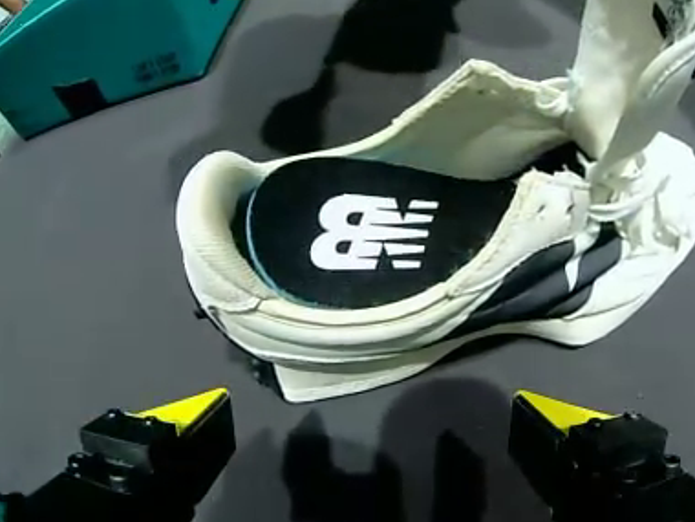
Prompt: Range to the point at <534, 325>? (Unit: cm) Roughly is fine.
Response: around 17 cm

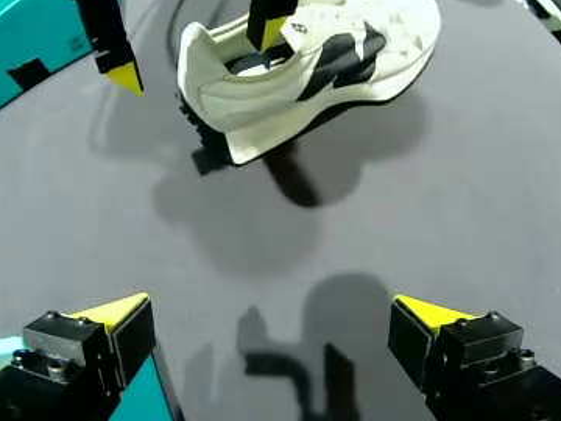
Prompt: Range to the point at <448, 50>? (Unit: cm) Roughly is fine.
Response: around 32 cm

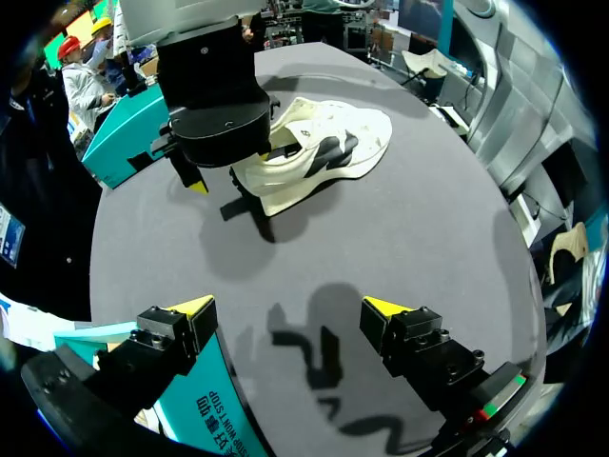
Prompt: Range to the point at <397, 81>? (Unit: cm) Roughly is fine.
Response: around 175 cm

